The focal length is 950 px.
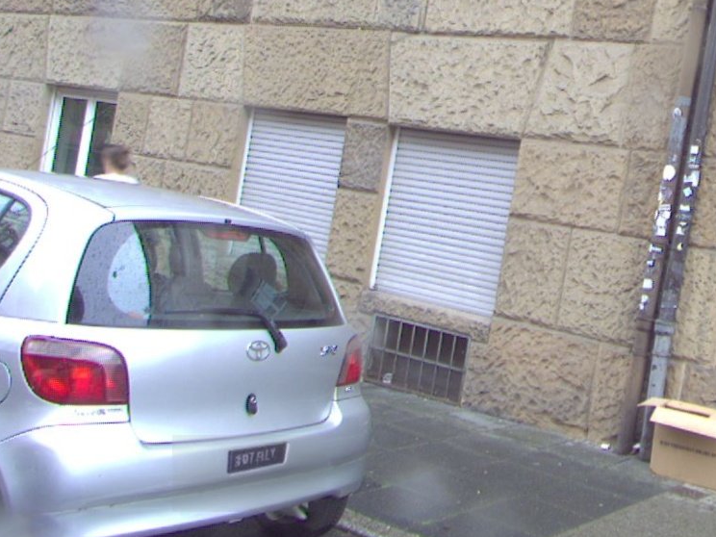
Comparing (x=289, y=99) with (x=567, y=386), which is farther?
(x=289, y=99)

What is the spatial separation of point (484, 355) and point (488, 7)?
2.75 metres

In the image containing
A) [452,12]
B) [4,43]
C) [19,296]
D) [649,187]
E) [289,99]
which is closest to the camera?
[19,296]

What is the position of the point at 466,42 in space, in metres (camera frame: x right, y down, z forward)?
(0.90, -1.80, 7.82)

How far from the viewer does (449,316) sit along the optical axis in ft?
25.6

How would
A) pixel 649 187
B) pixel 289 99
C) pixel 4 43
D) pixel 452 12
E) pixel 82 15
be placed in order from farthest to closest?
pixel 4 43
pixel 82 15
pixel 289 99
pixel 452 12
pixel 649 187

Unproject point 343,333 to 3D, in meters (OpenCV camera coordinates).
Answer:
(-0.05, 0.27, 4.20)

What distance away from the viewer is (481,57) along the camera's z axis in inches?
305

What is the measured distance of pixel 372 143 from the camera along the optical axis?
8.50 metres

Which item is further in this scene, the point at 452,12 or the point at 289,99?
the point at 289,99

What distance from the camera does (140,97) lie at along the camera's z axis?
10831 millimetres

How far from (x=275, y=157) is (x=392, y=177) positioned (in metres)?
1.49

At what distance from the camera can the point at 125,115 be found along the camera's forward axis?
10952mm

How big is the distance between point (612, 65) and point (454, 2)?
5.62 feet

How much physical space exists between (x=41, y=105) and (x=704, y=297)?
8.53 metres

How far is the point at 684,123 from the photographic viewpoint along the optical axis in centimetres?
633

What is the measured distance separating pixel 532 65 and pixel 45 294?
4.80 metres

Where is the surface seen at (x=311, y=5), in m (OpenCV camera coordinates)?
(-0.40, -2.36, 9.09)

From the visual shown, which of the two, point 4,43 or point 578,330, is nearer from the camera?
point 578,330

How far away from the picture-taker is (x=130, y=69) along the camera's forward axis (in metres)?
10.9

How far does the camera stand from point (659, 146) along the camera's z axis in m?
6.59

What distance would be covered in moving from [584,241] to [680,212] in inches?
32.0

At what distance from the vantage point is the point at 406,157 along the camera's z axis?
8.37 meters
